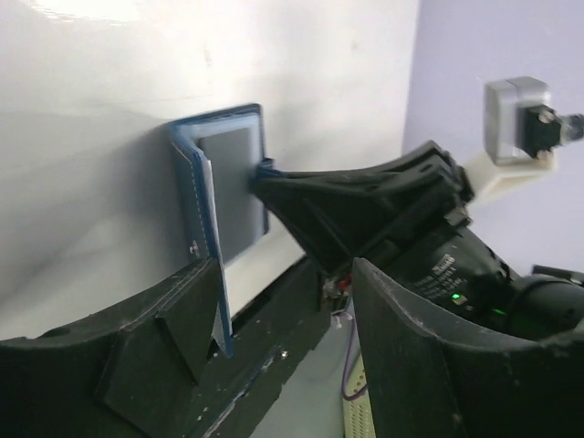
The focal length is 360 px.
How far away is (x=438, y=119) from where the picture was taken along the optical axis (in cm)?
65.5

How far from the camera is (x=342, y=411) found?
68.6cm

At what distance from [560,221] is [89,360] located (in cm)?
74.8

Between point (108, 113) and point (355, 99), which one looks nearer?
point (108, 113)

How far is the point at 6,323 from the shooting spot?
0.141 m

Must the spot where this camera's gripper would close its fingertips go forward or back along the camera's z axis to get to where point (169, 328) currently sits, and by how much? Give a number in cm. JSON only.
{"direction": "back", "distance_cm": 6.1}

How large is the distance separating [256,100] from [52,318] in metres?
0.181

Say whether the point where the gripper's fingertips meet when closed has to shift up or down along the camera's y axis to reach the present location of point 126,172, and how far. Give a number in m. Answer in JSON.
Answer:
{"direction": "up", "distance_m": 0.041}

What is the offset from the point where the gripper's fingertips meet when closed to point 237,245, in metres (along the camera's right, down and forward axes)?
(-0.036, 0.000, 0.103)

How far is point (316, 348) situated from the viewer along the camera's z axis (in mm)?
472

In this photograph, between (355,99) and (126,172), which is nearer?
(126,172)

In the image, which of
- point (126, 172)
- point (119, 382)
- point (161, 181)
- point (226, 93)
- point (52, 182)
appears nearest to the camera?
point (119, 382)

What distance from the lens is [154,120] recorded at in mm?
184

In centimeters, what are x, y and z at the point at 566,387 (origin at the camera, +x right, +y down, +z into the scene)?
(2.6, 1.6, 3.4)

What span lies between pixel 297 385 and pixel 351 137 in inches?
12.30

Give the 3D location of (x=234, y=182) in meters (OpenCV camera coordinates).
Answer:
(-0.040, -0.026, 0.232)

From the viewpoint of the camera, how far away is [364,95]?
44.4 cm

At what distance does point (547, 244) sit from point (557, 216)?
55 millimetres

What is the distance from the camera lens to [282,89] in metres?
0.281

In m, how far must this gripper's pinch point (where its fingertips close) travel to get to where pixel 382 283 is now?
0.051

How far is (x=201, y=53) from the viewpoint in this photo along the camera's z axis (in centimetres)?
20.1

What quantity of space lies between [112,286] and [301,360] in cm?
30.5

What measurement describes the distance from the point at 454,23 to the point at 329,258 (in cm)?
55.5

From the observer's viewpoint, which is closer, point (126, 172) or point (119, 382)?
point (119, 382)

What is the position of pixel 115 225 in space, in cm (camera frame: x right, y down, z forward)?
(-8.9, 0.2, 17.5)

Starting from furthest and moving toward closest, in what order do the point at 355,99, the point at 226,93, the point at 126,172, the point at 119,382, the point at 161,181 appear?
the point at 355,99
the point at 226,93
the point at 161,181
the point at 126,172
the point at 119,382

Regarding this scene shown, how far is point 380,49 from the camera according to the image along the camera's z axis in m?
0.464
